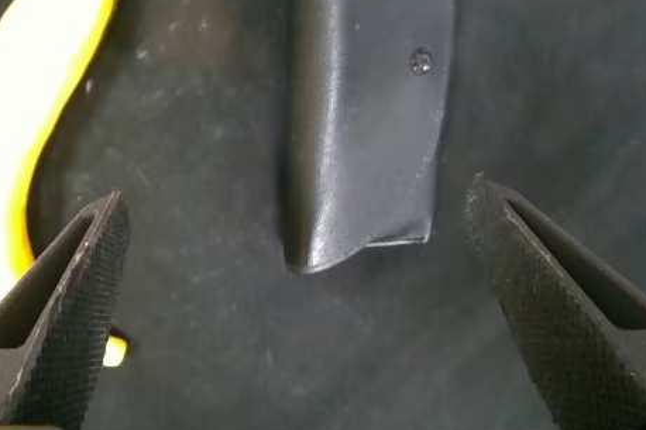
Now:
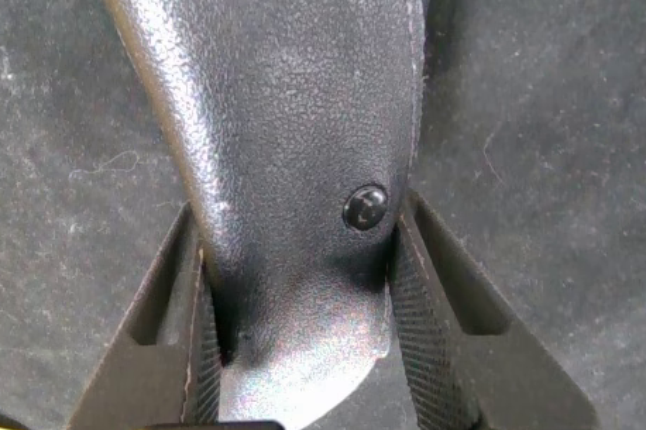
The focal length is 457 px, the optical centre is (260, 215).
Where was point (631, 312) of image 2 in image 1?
[580, 208]
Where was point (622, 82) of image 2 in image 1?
[548, 45]
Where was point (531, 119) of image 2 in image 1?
[503, 65]
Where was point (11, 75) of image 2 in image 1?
[206, 24]
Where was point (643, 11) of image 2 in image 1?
[551, 6]
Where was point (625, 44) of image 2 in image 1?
[545, 23]
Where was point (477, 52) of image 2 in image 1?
[471, 25]
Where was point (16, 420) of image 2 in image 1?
[118, 332]
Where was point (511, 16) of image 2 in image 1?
[487, 5]
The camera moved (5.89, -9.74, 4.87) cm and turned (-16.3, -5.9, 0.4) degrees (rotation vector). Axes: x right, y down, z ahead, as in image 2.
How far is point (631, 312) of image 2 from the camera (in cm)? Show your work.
Match in image 1: (580, 208)
Lens distortion: small
With the camera's turn undone = (580, 208) rotated by (16.3, 5.9, -0.4) degrees = (674, 64)
Shift in y = 64 - 312 = -248 px
Pixels from centre = 64 - 215 = -151 px
Depth = (focal length * move down - pixels from centre * move ahead) / shift = (457 * (-9.74) - (-151) * 4.87) / (-248) = (-4451.18 - (-735.37)) / (-248) = -3715.81 / (-248) = 15.0 cm
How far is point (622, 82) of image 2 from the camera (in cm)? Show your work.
Match in image 1: (548, 45)
Lens distortion: small
With the camera's turn undone = (548, 45) rotated by (16.3, 5.9, -0.4) degrees = (678, -153)
Shift in y = -153 - 82 = -235 px
Pixels from centre = -153 - 215 = -368 px
Depth = (focal length * move down - pixels from centre * move ahead) / shift = (457 * (-9.74) - (-368) * 4.87) / (-235) = (-4451.18 - (-1792.16)) / (-235) = -2659.02 / (-235) = 11.3 cm
